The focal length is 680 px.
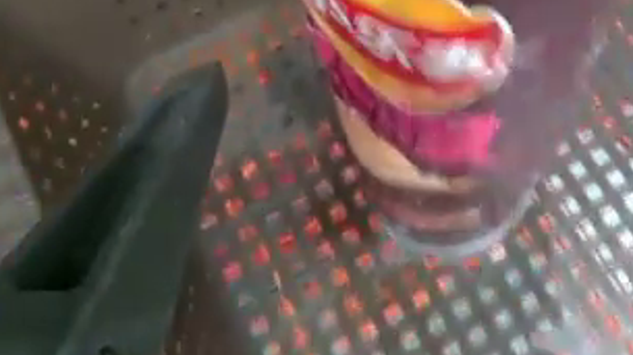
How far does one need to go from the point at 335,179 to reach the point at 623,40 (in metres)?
0.14

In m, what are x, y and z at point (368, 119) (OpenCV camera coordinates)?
(0.011, -0.012, 0.143)

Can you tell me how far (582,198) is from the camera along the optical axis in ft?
0.85

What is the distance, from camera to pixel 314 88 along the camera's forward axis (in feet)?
0.95

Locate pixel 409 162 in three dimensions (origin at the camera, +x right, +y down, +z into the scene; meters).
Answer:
(0.021, -0.003, 0.153)

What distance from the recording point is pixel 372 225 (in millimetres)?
269

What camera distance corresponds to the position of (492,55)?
0.09 metres

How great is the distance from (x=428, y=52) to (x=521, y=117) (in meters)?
0.03

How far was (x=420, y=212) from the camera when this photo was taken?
0.20m

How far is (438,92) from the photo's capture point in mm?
107

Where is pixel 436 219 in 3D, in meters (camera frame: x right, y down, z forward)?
(0.036, 0.012, 0.201)

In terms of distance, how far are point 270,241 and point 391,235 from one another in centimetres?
4.6

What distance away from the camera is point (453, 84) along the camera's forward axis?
0.10 m

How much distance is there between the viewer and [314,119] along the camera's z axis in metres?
0.29

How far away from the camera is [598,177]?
0.26 m
